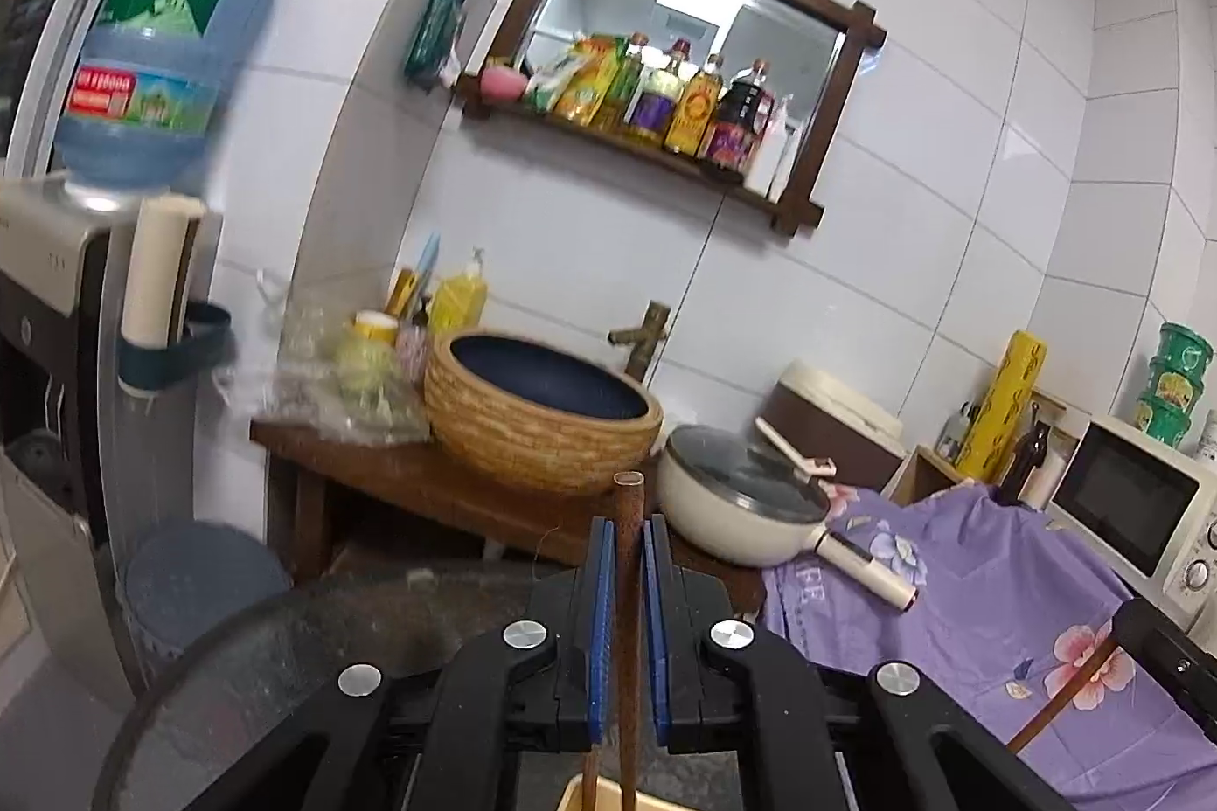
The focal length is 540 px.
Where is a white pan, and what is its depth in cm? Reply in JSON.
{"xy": [751, 509], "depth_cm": 71.4}
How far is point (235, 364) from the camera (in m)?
0.618
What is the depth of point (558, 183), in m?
1.003
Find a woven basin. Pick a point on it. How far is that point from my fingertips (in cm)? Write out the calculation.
Where the fingertips would meet: pixel (630, 533), depth ≈ 13.1 cm
Woven basin: pixel (532, 414), depth ≈ 67.6 cm
Forward = object depth − fingertip depth = 67.6 − 13.1 = 54.5 cm
Right of the fingertips ≈ -12.5 cm
Down from the fingertips ≈ -0.7 cm
Total distance = √(forward² + right² + down²) = √(54.5² + (-12.5)² + (-0.7)²) = 55.9 cm
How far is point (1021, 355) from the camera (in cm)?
96.8
